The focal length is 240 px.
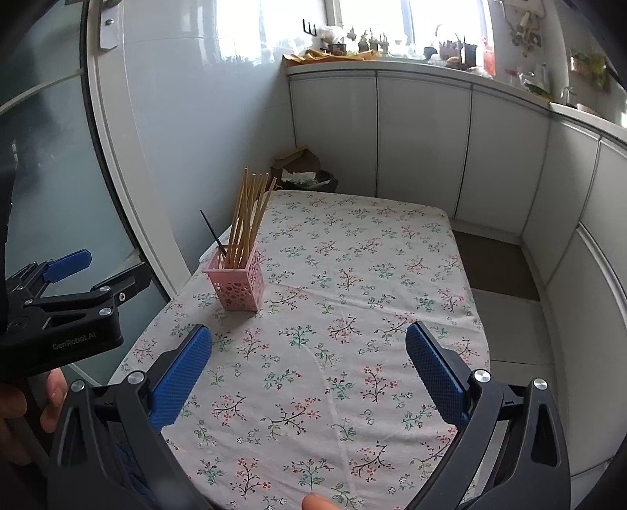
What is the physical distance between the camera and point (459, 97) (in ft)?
2.150

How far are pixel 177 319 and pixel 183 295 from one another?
0.062 meters

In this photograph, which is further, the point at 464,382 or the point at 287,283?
the point at 287,283

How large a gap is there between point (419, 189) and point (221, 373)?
41.15 inches

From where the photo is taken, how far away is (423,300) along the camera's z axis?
0.404 meters

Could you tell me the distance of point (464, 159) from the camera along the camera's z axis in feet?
2.652

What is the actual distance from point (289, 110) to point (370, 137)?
391 millimetres

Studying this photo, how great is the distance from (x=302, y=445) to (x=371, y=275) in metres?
0.331

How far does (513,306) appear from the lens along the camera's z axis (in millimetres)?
682

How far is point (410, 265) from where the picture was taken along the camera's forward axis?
475 millimetres

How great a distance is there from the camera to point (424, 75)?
66.2 cm

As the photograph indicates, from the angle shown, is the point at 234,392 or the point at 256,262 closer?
the point at 234,392

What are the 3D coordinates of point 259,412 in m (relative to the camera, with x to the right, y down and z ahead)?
(-0.067, 0.206, 0.277)

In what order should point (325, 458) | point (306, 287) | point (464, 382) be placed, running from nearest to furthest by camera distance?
1. point (464, 382)
2. point (325, 458)
3. point (306, 287)

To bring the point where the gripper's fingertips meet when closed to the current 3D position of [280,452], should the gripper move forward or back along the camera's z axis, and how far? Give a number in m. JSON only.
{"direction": "forward", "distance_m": 0.101}

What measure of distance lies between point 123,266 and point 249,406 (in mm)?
330

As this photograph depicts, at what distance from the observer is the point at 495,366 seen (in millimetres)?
537

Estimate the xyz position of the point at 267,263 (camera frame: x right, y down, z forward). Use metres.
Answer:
(-0.091, 0.006, 0.520)

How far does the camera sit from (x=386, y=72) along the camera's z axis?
0.716 m

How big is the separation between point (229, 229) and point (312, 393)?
0.498 meters

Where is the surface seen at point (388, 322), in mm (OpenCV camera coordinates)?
(131, 102, 378)

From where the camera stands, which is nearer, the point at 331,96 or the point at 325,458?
the point at 325,458

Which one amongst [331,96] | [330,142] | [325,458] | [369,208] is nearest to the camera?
[325,458]

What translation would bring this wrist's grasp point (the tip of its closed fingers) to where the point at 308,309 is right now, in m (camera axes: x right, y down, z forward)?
(-0.002, 0.049, 0.289)

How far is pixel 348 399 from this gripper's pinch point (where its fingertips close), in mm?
223

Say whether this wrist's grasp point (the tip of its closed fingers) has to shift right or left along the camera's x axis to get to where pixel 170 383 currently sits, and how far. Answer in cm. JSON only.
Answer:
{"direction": "left", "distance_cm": 5.3}

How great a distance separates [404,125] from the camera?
0.839 meters
